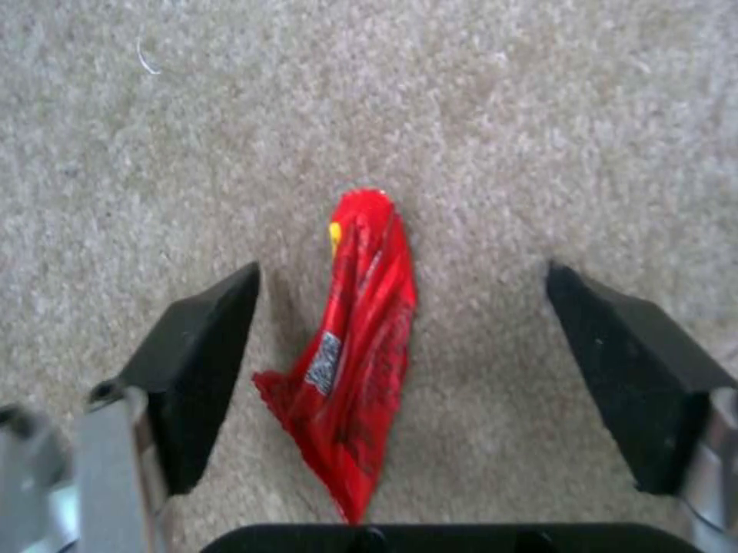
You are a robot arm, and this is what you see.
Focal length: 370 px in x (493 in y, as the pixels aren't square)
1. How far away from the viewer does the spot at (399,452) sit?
Roughly 143 millimeters.
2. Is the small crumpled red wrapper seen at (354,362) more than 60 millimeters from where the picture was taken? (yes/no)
yes
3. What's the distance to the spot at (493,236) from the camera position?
It's roughly 137 millimeters from the lens.
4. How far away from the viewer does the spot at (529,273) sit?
It's about 136 millimeters away.
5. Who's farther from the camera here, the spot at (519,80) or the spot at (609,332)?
That would be the spot at (519,80).
